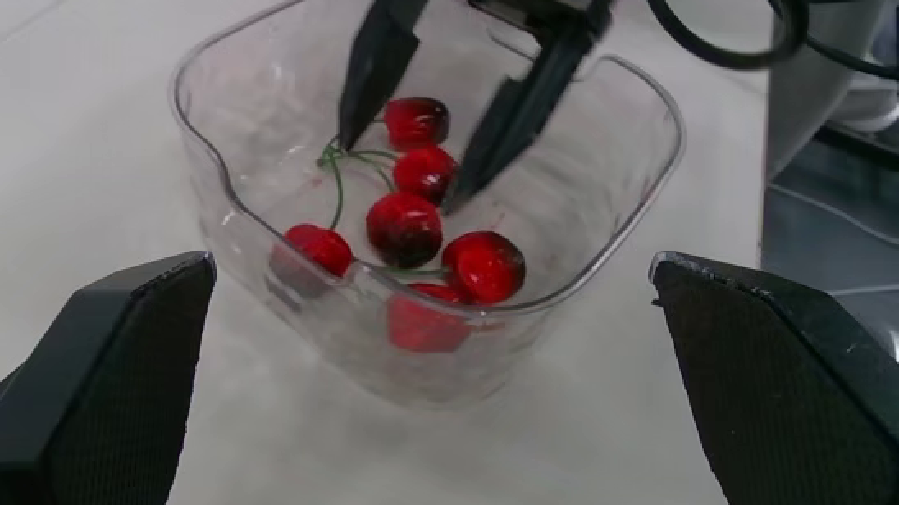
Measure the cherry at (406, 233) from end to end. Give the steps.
Physical size ≈ 3.0 cm
Opposite edges: (387, 195), (421, 262)
Size in pixels = √((421 - 387)² + (262 - 195)²) = 75 px
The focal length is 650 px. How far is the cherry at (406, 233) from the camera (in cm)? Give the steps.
Depth = focal length × physical size / size in pixels = 650 × 3.0 / 75 = 26.0 cm
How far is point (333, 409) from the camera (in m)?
0.220
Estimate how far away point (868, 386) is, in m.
0.061
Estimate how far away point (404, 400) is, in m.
0.225
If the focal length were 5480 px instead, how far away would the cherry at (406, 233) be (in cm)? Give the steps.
Depth = focal length × physical size / size in pixels = 5480 × 3.0 / 75 = 219.2 cm
